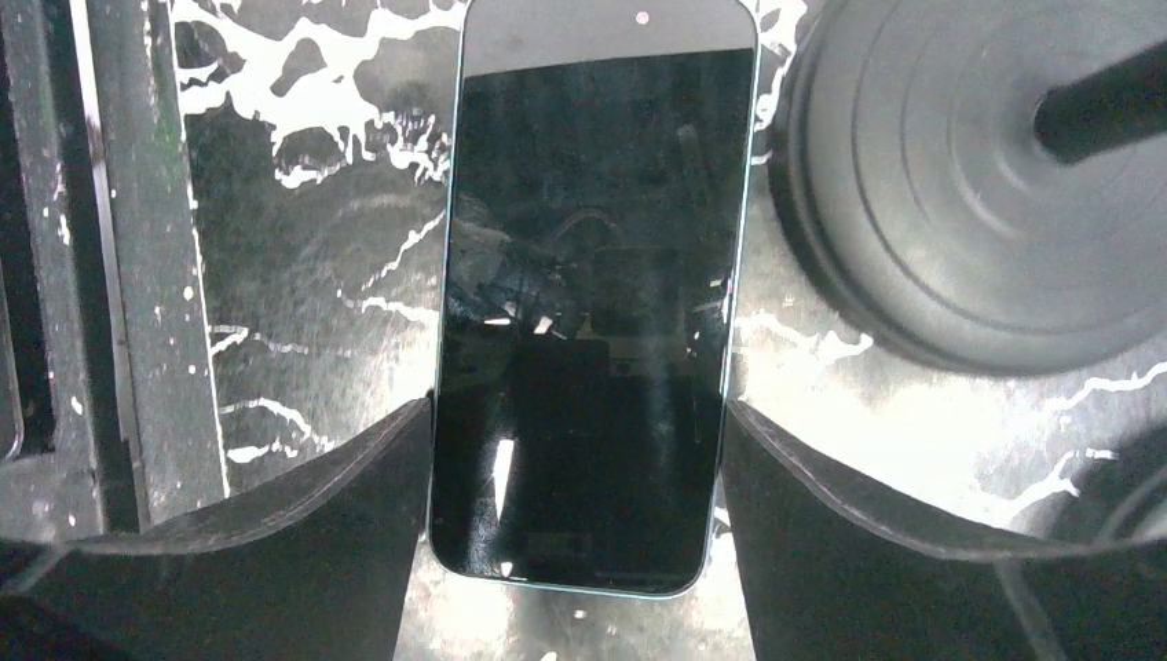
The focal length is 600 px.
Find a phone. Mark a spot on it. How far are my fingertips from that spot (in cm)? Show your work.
Where the fingertips would meet: pixel (577, 416), depth ≈ 14.9 cm
Phone: pixel (606, 83), depth ≈ 13.9 cm
Forward = object depth - fingertip depth = 13.9 - 14.9 = -1.0 cm
Right of the fingertips ≈ 0.7 cm
Down from the fingertips ≈ -7.9 cm
Straight-line distance = √(forward² + right² + down²) = √((-1.0)² + 0.7² + (-7.9)²) = 8.0 cm
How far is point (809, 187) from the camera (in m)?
0.136
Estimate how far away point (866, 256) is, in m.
0.135
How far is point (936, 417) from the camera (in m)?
0.153
